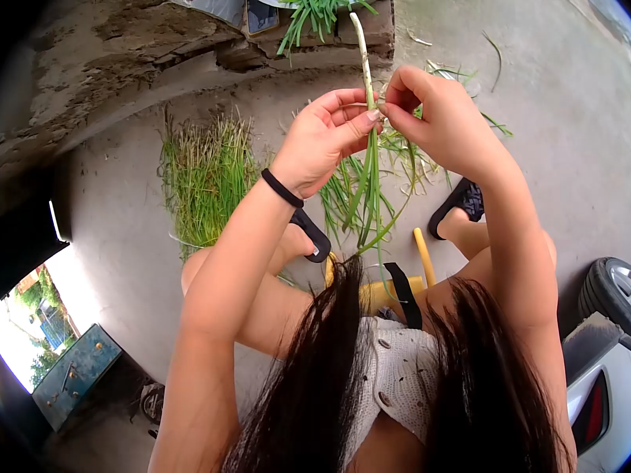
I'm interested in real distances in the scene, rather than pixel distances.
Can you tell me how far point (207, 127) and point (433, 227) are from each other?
803 mm

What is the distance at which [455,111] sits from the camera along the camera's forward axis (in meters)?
0.138

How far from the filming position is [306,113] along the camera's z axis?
21.2 centimetres

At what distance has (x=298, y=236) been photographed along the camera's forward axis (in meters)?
0.657

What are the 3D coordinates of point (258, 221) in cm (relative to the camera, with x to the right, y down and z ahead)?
(-5.4, -1.4, 22.4)

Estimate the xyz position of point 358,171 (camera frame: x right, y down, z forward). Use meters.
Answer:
(0.121, -0.185, 0.669)

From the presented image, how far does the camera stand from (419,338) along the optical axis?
0.301 metres

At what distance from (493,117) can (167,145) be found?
3.792ft

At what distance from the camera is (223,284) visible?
234 mm

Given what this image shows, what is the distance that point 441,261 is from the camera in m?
0.757

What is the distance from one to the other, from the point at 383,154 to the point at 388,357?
548 millimetres

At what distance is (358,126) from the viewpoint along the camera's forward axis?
20.6 cm

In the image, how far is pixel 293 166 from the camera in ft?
0.684

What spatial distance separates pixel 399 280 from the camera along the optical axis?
0.477m

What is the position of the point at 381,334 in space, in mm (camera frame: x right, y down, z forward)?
(82, 125, 283)
